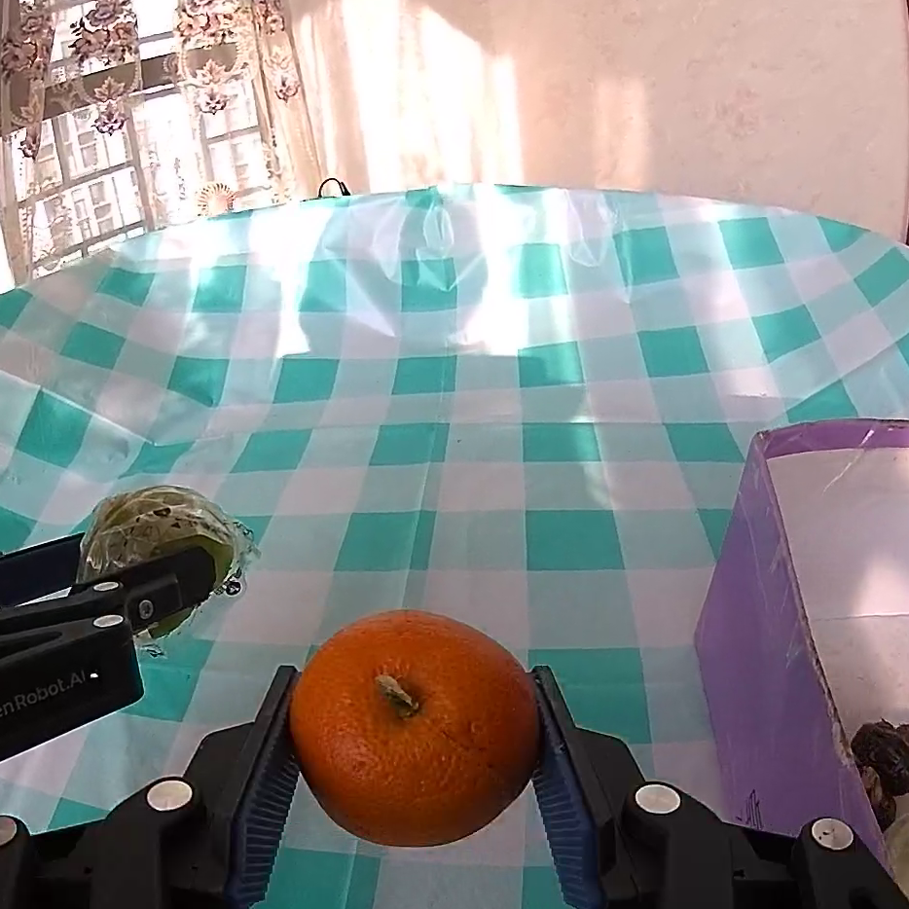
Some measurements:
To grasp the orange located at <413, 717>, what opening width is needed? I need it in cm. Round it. 4 centimeters
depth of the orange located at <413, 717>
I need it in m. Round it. 0.09 meters
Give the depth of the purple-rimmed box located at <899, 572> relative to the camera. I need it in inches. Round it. 10 inches
